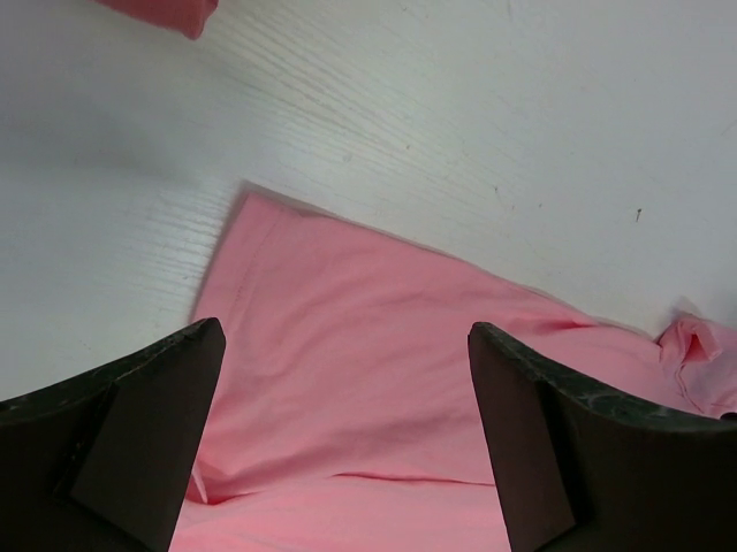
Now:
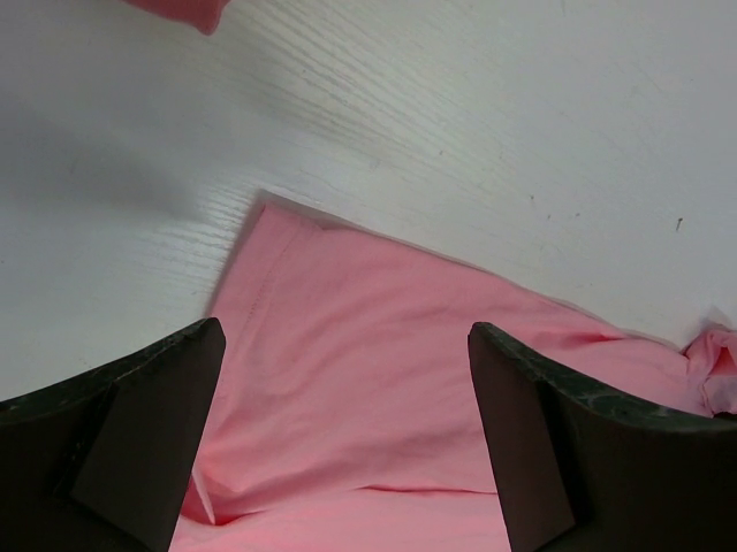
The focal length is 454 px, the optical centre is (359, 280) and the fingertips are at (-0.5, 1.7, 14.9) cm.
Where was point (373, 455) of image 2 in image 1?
[359, 441]
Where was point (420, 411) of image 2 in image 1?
[403, 396]
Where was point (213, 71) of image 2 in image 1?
[198, 74]
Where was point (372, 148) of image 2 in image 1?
[344, 143]
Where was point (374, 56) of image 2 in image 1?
[342, 60]
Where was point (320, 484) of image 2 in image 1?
[309, 469]
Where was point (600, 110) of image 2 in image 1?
[553, 109]
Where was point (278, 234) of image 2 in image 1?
[260, 221]
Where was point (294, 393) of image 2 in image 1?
[280, 375]
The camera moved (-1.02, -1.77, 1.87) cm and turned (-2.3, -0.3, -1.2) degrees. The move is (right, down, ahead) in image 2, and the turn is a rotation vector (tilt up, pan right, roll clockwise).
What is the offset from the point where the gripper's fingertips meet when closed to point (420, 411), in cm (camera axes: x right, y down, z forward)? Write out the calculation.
Match in image 1: (403, 396)
Lens distortion: small
With the camera's turn undone = (403, 396) rotated by (2.3, 0.3, 1.2) degrees = (403, 378)
Shift in y = 378 − 411 = -33 px
Pixels from centre = 378 − 280 = 98 px
Depth = (focal length × move down − pixels from centre × move ahead) / shift = (454 × (-1.77) − 98 × 1.87) / (-33) = (-803.58 − 183.26) / (-33) = -986.84 / (-33) = 29.9 cm
Right of the camera = (x − centre x) × depth / focal length = (420 − 359) × 29.9 / 454 = 4.0 cm
Down from the camera = (y − centre y) × depth / focal length = (411 − 280) × 29.9 / 454 = 8.6 cm
Offset = (right, down, depth) − fingertips = (4.0, 8.6, 29.9) − (-0.5, 1.7, 14.9) = (4.5, 6.9, 15.0) cm
Would closing now pinch that exact spot? no
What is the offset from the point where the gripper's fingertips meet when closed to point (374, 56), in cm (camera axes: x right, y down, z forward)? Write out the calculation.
Match in image 1: (342, 60)
Lens distortion: small
With the camera's turn undone = (342, 60) rotated by (2.3, 0.3, 1.2) degrees = (349, 37)
Shift in x = 349 − 374 = -25 px
Pixels from centre = 349 − 359 = -10 px
Depth = (focal length × move right − pixels from centre × move ahead) / shift = (454 × (-1.02) − (-10) × 1.87) / (-25) = (-463.08 − (-18.7)) / (-25) = -444.38 / (-25) = 17.8 cm
Right of the camera = (x − centre x) × depth / focal length = (374 − 359) × 17.8 / 454 = 0.6 cm
Down from the camera = (y − centre y) × depth / focal length = (56 − 280) × 17.8 / 454 = -8.8 cm
Offset = (right, down, depth) − fingertips = (0.6, -8.8, 17.8) − (-0.5, 1.7, 14.9) = (1.1, -10.5, 2.9) cm
Would closing now pinch that exact spot? no
